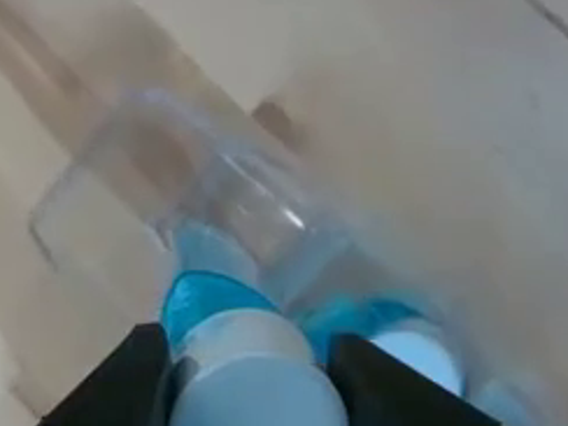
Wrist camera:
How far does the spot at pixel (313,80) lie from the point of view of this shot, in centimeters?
Close to 26.1 centimeters.

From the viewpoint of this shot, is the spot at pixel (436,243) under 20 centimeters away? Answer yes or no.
No

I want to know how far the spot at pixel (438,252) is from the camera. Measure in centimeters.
The camera is 25.1 centimeters from the spot at pixel (438,252).

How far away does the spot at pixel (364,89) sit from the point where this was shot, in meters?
0.257 meters from the camera.

